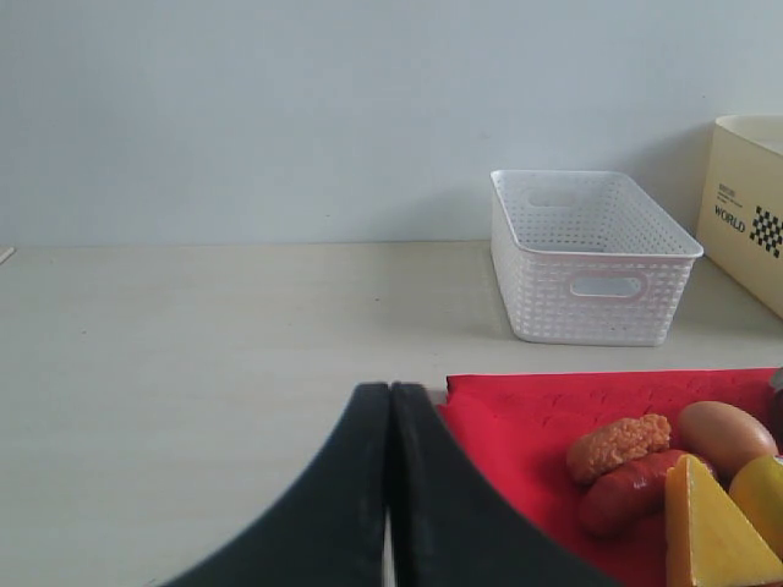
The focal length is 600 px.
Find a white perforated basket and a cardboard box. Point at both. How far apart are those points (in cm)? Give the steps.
White perforated basket: at (591, 259), depth ≈ 47.6 cm
Cardboard box: at (740, 217), depth ≈ 61.8 cm
Offset in the image plane ≈ 20.3 cm
Depth offset = 61.8 - 47.6 = 14.2 cm
Distance = √(offset in the image plane² + depth offset²) = √(20.3² + 14.2²) = 24.8 cm
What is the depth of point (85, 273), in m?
0.630
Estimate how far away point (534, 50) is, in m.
0.624
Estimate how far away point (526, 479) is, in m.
0.373
